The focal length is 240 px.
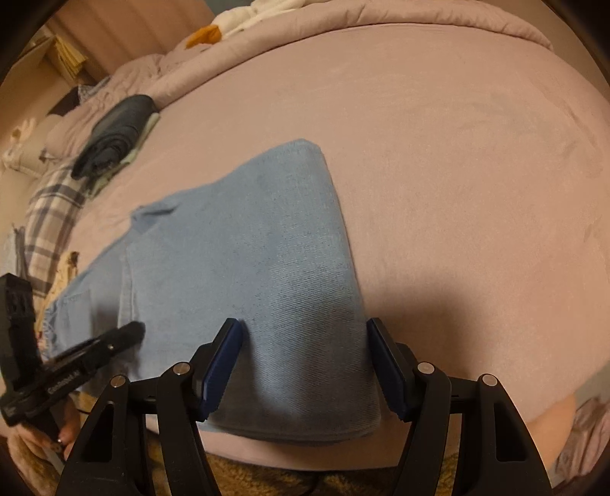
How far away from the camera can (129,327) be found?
15.5 cm

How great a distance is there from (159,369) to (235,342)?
9.5 cm

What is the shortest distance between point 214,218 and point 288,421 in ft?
0.444

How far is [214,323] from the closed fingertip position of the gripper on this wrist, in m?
0.056

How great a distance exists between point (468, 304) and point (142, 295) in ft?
0.782

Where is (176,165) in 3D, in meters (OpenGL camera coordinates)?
(-0.171, 0.129, -0.264)

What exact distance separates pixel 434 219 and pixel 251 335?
0.400 ft

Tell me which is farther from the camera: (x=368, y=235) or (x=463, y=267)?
(x=368, y=235)

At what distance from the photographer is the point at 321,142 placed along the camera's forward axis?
0.588 ft

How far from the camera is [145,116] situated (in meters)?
0.400

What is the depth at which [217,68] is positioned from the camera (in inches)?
15.74

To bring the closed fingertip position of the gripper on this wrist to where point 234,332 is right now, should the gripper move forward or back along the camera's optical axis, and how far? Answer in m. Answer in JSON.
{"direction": "back", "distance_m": 0.025}

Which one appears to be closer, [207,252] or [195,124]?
[207,252]

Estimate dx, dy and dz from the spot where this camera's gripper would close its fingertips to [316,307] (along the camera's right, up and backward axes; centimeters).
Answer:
(0.5, 1.5, 2.1)

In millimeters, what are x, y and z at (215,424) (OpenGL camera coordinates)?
(-51, -94, -105)

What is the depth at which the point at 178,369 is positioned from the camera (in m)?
0.071

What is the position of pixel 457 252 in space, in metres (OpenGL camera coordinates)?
(0.085, 0.005, -0.111)

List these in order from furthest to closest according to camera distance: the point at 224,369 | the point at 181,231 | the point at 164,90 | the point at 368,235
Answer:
1. the point at 164,90
2. the point at 181,231
3. the point at 368,235
4. the point at 224,369

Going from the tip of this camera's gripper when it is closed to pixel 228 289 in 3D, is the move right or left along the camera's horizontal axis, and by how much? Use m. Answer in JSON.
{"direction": "left", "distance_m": 0.045}

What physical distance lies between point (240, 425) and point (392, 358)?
8.6 cm

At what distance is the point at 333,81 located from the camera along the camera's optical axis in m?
0.223

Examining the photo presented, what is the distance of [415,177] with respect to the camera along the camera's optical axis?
0.137 m

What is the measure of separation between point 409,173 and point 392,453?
0.170 m

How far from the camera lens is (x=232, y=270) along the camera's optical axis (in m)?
0.136

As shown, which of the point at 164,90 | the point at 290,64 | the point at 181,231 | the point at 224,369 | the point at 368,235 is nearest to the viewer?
the point at 224,369

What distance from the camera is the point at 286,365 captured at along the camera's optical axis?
0.337 feet
